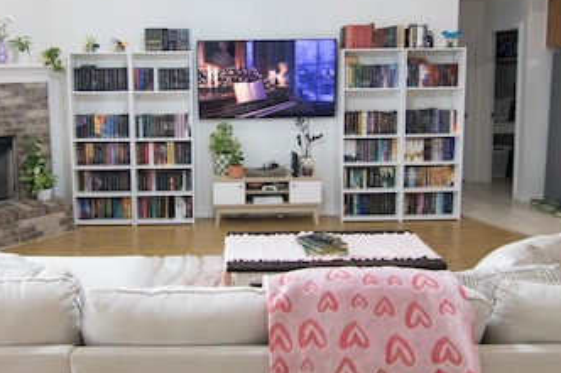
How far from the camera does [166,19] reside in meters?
5.07

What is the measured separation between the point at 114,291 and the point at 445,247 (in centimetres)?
357

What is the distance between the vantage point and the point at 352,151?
539 cm

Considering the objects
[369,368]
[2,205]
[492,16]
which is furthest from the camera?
[492,16]

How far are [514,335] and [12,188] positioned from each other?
462cm

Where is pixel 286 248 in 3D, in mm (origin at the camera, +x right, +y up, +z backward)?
(24, -367, -3317)

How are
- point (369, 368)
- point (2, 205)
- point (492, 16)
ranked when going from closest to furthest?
point (369, 368) < point (2, 205) < point (492, 16)

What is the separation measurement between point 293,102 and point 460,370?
3.90 metres

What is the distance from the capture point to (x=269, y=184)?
16.9 ft

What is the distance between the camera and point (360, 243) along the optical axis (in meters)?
3.45

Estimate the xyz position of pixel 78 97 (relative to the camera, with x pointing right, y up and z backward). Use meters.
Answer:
(-2.01, 0.89, -5.14)

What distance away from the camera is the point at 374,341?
1634 millimetres

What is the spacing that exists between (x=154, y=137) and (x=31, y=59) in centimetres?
139

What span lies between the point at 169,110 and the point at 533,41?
13.0 feet

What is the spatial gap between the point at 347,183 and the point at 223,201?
4.12 feet

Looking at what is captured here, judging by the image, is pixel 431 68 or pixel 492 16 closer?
pixel 431 68

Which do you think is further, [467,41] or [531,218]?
[467,41]

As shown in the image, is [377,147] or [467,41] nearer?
[377,147]

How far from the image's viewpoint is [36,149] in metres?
4.94

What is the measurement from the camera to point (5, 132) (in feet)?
15.8

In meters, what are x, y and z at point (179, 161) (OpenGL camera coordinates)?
(-1.00, 0.26, -5.22)

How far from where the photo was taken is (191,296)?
1.71 meters

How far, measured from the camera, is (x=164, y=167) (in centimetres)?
517
